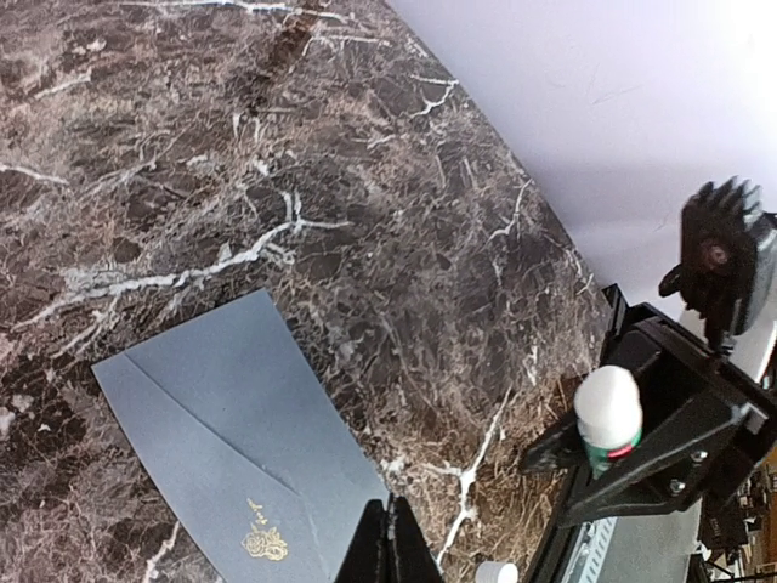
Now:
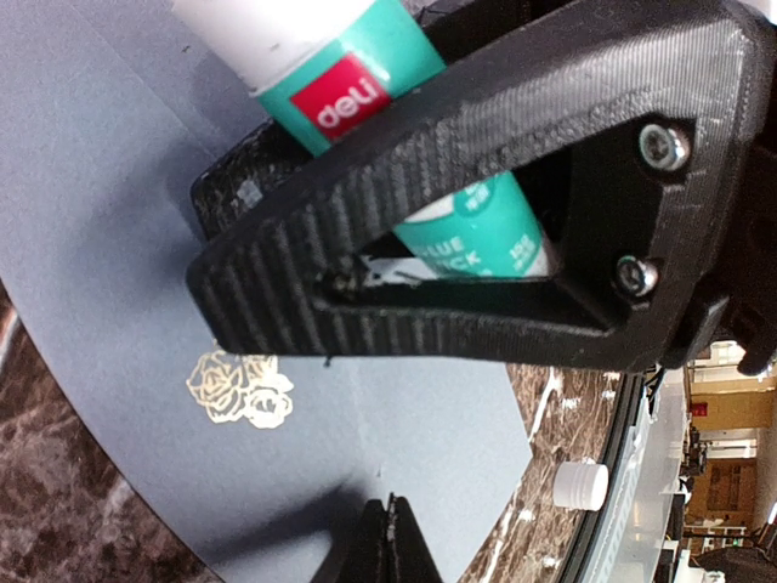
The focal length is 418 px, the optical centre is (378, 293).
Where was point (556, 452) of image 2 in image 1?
[475, 556]
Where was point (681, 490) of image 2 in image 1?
[699, 551]
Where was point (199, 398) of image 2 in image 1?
[246, 548]
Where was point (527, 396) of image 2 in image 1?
[437, 527]
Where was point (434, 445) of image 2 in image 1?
hidden
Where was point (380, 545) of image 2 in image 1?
on the gripper
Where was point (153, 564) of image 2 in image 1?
out of view
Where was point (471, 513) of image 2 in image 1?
out of view
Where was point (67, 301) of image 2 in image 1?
[195, 522]
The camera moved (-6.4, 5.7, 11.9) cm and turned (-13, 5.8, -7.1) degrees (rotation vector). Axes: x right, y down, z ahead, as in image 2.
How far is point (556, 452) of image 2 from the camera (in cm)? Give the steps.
Same point in image 1: (475, 556)
Lens distortion: too large to triangulate
Estimated depth ~ 18.0 cm
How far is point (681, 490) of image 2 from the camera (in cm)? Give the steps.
Same point in image 1: (699, 551)
Lens distortion: too large to triangulate
Estimated depth ~ 57.0 cm
